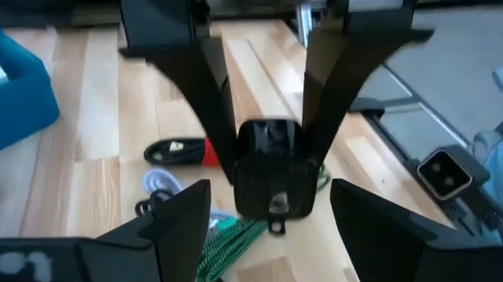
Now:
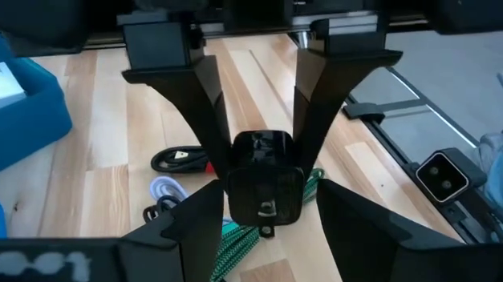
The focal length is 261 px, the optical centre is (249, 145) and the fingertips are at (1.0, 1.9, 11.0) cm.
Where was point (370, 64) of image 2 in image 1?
[397, 42]
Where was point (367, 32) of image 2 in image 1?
[391, 8]
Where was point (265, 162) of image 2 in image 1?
[276, 152]
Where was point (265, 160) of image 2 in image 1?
[274, 150]
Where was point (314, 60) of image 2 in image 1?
[330, 41]
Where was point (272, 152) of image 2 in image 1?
[282, 140]
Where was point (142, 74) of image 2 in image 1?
[142, 51]
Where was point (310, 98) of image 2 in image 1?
[325, 83]
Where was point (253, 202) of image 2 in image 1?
[262, 195]
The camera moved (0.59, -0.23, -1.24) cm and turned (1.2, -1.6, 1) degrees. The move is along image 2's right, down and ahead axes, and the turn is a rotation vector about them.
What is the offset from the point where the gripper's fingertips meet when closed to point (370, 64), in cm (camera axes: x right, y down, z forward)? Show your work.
In image 1: (397, 42)
Lens distortion: small
Without the rotation = (397, 42) rotated by (-1.2, 1.6, -1) degrees = (404, 44)
Shift in x = 404 − 370 = 34 px
Pixels from centre = 404 − 249 = 155 px
Depth = (focal length × move right − pixels from centre × move ahead) / shift = (261 × 0.59 − 155 × (-1.24)) / 34 = (153.99 − (-192.2)) / 34 = 346.19 / 34 = 10.2 cm
Right of the camera = (x − centre x) × depth / focal length = (370 − 249) × 10.2 / 261 = 4.7 cm
Down from the camera = (y − centre y) × depth / focal length = (64 − 145) × 10.2 / 261 = -3.2 cm
From the fingertips = (right, down, depth) − fingertips = (4.7, -3.2, 10.2) − (1.0, 1.9, 11.0) = (3.7, -5.1, -0.8) cm
If I closed now, would that point be between the fingertips? no
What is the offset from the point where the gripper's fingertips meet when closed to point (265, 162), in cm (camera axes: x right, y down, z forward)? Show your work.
In image 1: (276, 152)
Lens distortion: small
Without the rotation = (276, 152) rotated by (-1.2, 1.6, -1) degrees = (284, 157)
Shift in x = 284 − 265 = 19 px
Pixels from centre = 284 − 249 = 35 px
Depth = (focal length × move right − pixels from centre × move ahead) / shift = (261 × 0.59 − 35 × (-1.24)) / 19 = (153.99 − (-43.4)) / 19 = 197.39 / 19 = 10.4 cm
Right of the camera = (x − centre x) × depth / focal length = (265 − 249) × 10.4 / 261 = 0.6 cm
Down from the camera = (y − centre y) × depth / focal length = (162 − 145) × 10.4 / 261 = 0.7 cm
From the fingertips = (right, down, depth) − fingertips = (0.6, 0.7, 10.4) − (1.0, 1.9, 11.0) = (-0.4, -1.2, -0.6) cm
If I closed now, would that point be between the fingertips? maybe
